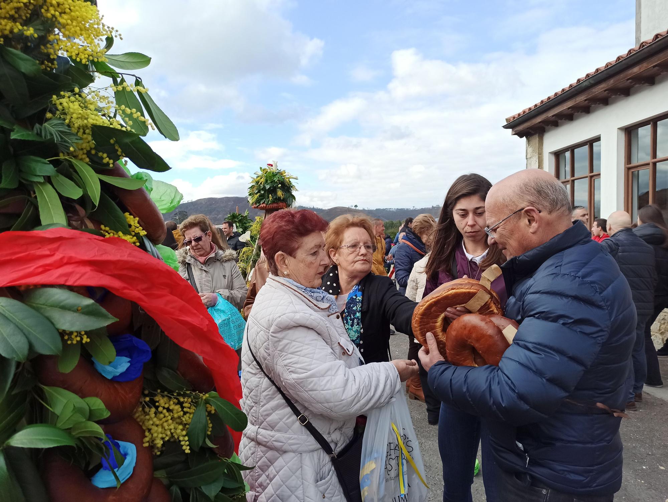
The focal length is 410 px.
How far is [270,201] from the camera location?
527 centimetres

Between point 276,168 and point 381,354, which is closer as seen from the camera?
point 381,354

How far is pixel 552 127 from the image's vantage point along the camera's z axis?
10.2m

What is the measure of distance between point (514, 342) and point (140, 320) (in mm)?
1240

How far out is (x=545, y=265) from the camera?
1550mm

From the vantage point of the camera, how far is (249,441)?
181 cm

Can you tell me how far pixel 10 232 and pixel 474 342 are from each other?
1467 mm

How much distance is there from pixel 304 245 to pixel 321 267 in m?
0.13

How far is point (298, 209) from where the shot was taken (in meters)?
2.08

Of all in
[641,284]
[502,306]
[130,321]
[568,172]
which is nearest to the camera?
[130,321]

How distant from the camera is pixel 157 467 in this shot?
1.04 metres

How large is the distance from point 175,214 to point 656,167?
10679 millimetres

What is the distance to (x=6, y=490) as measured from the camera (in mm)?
752

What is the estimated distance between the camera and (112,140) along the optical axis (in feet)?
3.38

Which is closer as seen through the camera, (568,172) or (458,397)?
(458,397)

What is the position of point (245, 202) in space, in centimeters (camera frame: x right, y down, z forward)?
(-170, -93, 794)

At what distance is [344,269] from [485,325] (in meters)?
1.29

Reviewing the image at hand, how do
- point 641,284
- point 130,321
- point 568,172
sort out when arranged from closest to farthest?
point 130,321 → point 641,284 → point 568,172

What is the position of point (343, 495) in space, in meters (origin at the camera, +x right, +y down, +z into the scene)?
(0.04, 1.05, 1.76)

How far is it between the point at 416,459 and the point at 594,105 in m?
9.27

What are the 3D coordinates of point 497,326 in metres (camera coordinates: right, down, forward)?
(0.63, 0.29, 1.58)

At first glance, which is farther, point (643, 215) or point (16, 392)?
point (643, 215)

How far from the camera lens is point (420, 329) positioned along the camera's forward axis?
1847 millimetres
